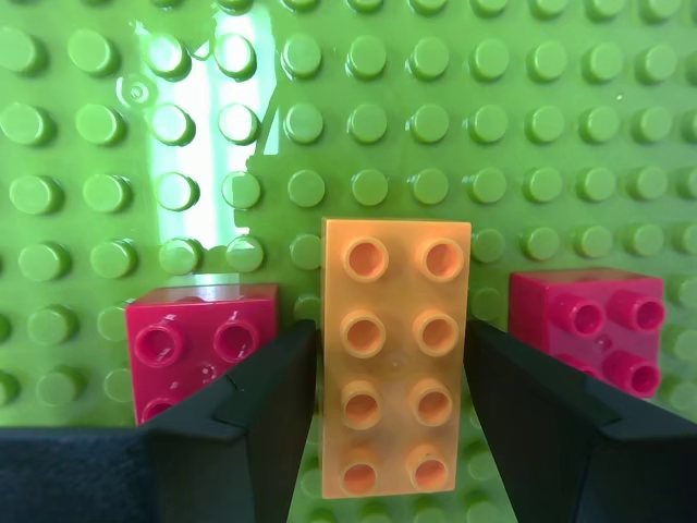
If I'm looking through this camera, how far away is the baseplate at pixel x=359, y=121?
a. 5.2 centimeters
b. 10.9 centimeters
b.

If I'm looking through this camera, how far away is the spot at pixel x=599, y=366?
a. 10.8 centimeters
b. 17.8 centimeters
a.

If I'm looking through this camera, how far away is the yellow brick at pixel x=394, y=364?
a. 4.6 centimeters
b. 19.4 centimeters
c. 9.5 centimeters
c.

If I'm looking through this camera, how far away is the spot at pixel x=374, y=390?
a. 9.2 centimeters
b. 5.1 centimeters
a.

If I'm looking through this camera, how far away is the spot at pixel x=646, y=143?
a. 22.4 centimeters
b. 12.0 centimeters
b.

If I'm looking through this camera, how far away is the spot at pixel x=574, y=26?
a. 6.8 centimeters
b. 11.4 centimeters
b.

